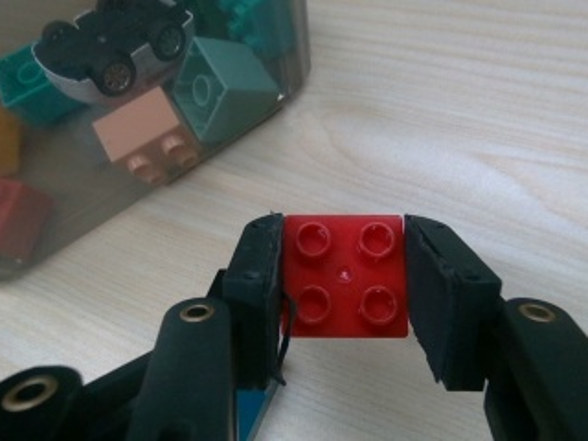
Input: How far away does the spot at (362, 287) sit from the point where this was shot?
Output: 97 mm.
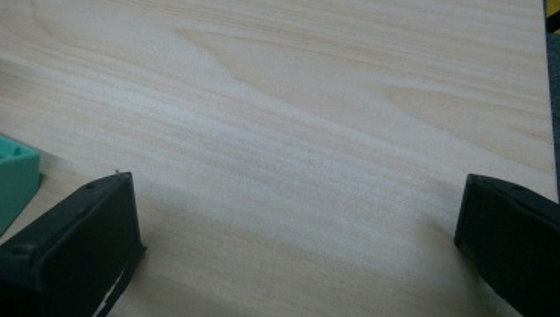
Input: How far away does the spot at (136, 253) sit from the point where this was shot?
Output: 89 mm.
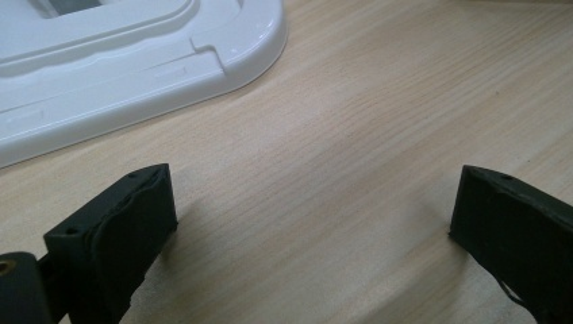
Input: How far away does the spot at (316, 142) sit from the point where this was shot?
Output: 111 mm.
